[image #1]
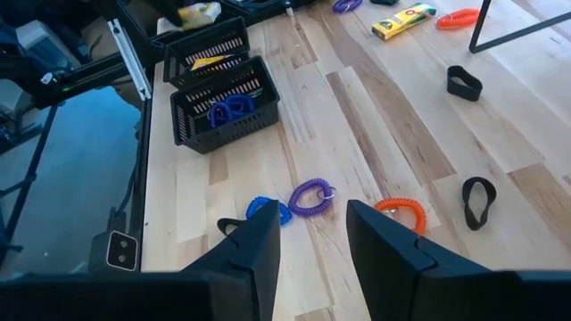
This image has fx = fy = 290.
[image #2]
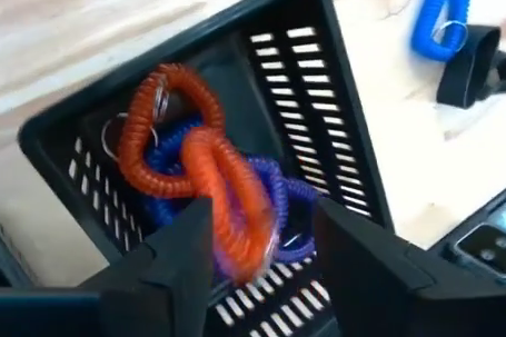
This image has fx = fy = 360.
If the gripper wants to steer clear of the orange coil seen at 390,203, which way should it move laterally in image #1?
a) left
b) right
a) left
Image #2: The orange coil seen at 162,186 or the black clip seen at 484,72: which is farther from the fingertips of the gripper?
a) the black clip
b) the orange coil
a) the black clip
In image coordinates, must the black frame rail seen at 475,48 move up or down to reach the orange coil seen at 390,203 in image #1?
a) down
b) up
a) down
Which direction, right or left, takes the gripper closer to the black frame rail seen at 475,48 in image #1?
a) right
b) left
a) right
